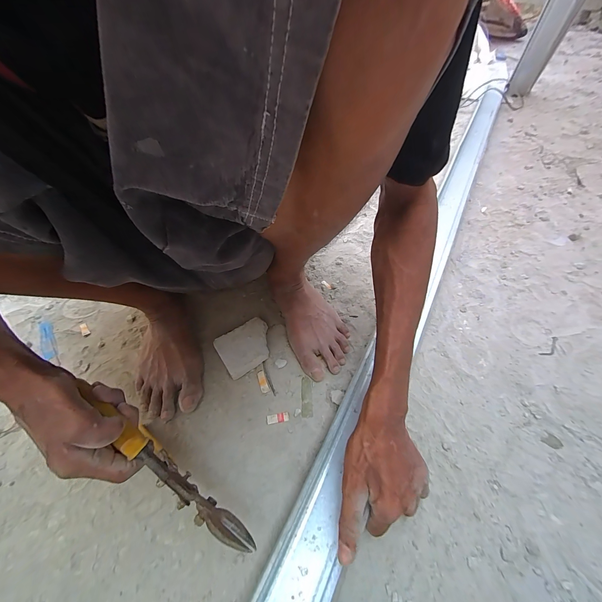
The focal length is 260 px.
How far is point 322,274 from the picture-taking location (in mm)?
539

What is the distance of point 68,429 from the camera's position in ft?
0.686

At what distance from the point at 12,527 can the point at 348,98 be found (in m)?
0.547

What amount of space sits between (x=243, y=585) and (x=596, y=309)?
66.9 centimetres

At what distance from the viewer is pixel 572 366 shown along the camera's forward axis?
0.403 metres

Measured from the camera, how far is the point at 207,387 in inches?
16.08

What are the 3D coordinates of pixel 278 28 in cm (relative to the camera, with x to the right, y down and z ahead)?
(-0.8, -8.9, 8.6)

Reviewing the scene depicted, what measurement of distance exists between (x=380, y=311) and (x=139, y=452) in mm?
286

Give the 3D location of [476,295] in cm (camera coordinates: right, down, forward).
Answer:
(32.8, -1.0, 49.2)

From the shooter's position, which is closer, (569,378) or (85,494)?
(85,494)

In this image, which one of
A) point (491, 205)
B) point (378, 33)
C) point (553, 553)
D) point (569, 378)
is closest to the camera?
point (378, 33)

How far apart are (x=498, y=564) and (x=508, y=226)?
61.9cm

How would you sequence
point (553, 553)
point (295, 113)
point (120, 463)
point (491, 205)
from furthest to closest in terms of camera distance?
point (491, 205)
point (553, 553)
point (120, 463)
point (295, 113)

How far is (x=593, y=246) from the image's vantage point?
1.801ft

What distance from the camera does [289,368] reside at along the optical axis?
16.61 inches

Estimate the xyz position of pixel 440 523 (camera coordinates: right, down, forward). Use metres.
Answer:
(0.160, 0.254, 0.301)

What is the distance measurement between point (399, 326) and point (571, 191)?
74.5 centimetres

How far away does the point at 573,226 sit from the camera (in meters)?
0.582

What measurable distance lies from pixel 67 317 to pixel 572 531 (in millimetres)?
804

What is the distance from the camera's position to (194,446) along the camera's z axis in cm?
36.0

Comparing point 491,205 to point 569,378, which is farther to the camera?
point 491,205

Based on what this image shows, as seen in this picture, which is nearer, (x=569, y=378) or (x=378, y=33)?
(x=378, y=33)

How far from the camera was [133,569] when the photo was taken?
289 millimetres
